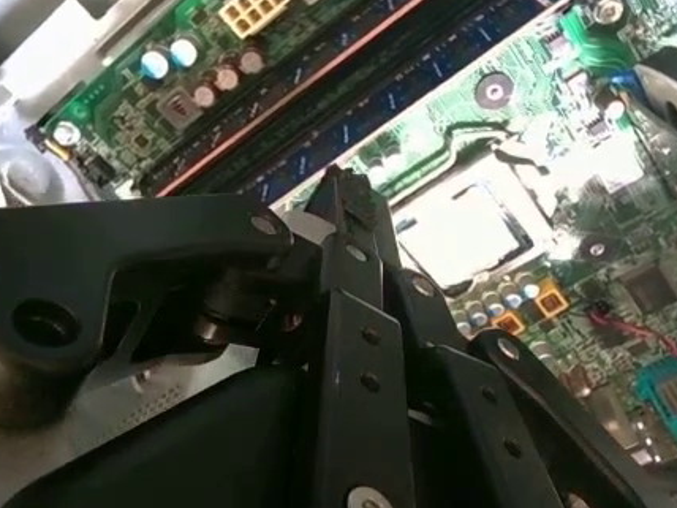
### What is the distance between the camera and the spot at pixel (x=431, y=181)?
Roughly 21.1 cm

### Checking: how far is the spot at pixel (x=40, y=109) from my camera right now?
Roughly 20.9 cm

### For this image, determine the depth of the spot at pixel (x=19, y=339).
Roughly 6.5 cm

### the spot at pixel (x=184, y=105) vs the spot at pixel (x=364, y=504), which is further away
The spot at pixel (x=184, y=105)

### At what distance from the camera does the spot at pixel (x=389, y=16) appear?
Roughly 15.4 cm

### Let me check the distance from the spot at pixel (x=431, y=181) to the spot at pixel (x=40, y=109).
Roughly 13.5 cm

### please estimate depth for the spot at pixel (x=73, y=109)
Roughly 20.0 cm

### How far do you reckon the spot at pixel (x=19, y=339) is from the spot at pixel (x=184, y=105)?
Roughly 13.8 cm

